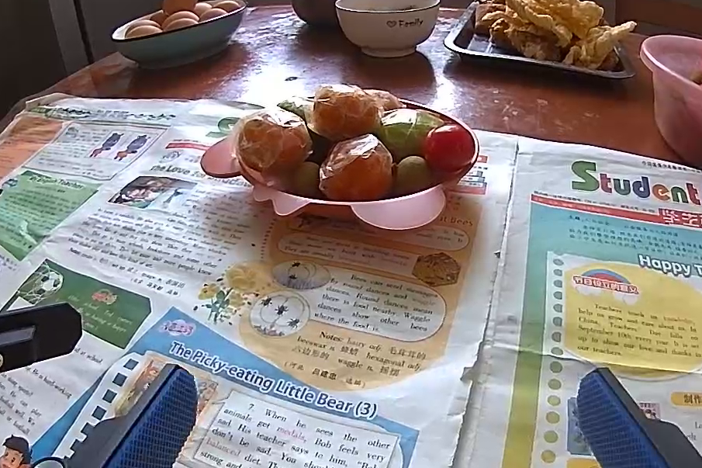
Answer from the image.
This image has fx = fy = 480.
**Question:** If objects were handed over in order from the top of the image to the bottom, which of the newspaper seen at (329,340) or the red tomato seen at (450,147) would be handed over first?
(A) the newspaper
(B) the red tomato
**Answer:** B

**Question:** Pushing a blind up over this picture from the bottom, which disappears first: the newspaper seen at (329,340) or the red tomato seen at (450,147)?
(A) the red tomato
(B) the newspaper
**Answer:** B

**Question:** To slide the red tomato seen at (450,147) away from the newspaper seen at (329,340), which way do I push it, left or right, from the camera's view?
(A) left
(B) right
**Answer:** B

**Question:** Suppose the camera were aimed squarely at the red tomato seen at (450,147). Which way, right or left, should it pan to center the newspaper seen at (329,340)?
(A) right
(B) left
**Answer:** B

